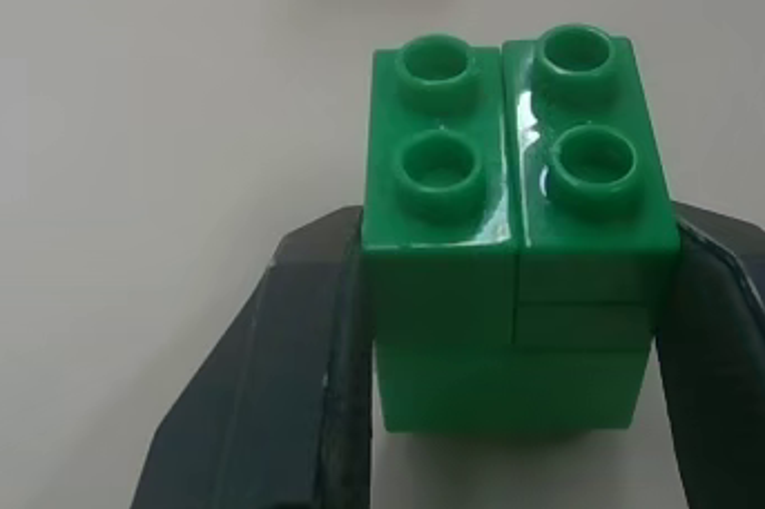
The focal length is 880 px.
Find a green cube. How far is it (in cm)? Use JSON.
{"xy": [440, 231], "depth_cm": 8.6}
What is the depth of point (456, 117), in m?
0.098
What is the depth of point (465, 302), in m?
0.091
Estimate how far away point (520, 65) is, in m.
0.103
